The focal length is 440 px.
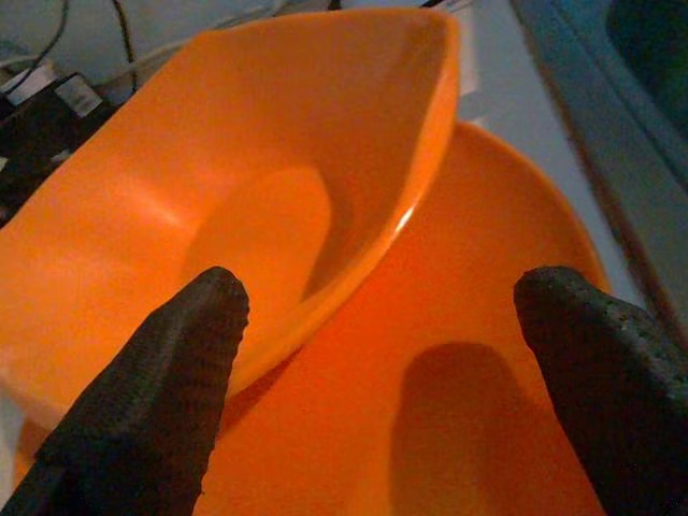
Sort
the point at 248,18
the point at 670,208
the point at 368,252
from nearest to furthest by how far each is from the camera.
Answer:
the point at 368,252 < the point at 670,208 < the point at 248,18

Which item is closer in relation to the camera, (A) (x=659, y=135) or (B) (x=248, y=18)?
(A) (x=659, y=135)

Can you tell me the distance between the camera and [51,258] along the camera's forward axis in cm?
19.5

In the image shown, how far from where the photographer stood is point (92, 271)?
20.2cm

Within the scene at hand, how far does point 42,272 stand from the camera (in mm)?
190

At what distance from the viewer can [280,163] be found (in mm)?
219

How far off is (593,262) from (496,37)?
8.49 inches

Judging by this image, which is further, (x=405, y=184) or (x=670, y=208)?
(x=670, y=208)

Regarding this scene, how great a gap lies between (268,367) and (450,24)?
113mm

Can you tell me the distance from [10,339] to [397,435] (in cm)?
14.9

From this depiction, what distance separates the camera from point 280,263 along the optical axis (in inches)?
7.36

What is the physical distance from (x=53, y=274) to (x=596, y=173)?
0.229m

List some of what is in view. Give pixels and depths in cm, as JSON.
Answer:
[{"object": "orange plate", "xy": [452, 356], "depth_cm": 11.9}]

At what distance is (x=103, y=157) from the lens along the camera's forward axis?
21.6cm

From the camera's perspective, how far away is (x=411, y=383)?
120mm

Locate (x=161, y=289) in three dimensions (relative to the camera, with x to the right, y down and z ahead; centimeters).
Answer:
(-9.0, 1.5, 21.0)

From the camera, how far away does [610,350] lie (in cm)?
6.7

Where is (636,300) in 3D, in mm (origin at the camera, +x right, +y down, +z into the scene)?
(81, 12, 120)
